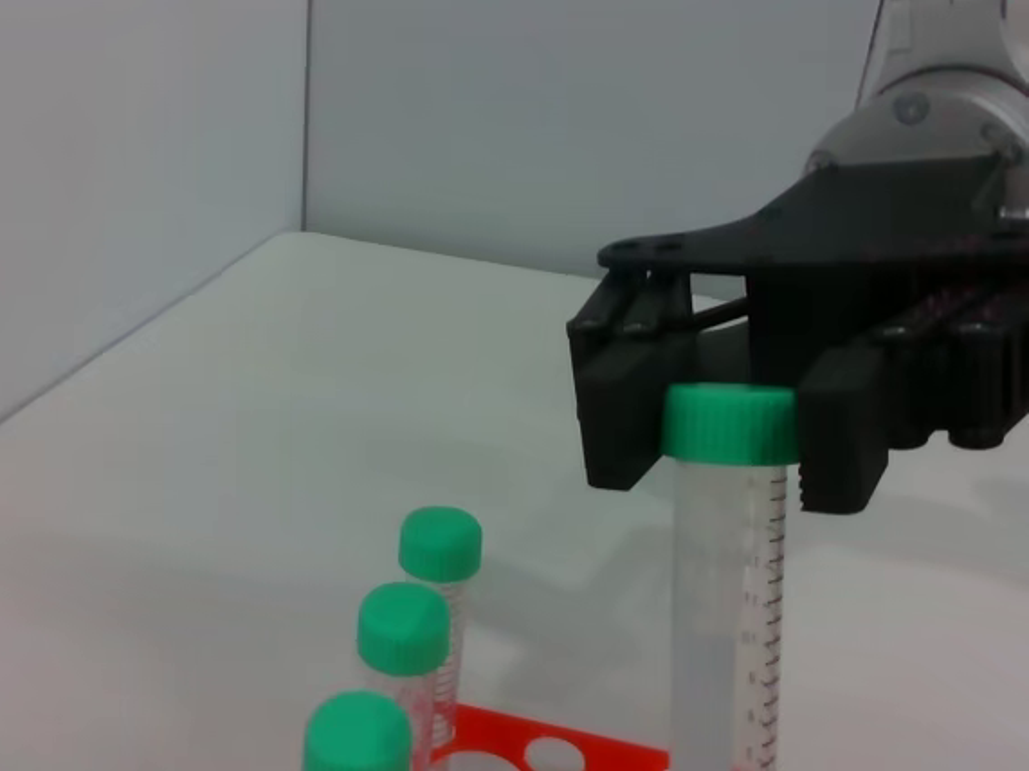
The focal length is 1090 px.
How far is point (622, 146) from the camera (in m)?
0.771
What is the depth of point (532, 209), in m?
0.806
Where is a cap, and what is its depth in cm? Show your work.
Location: (357, 737)
Endpoints: (303, 751), (409, 751)
Size in pixels = 409 - 303 = 106 px
Real size ≈ 2.0 cm
Depth = focal length * real size / size in pixels = 1090 * 2.0 / 106 = 20.6 cm
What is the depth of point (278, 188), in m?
0.802
